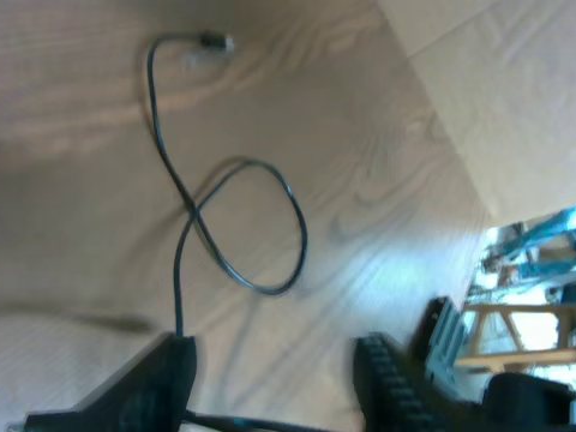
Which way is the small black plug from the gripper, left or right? Left
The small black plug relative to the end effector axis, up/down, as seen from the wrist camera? 5.7 cm up
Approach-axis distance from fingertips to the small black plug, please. 39.2 cm
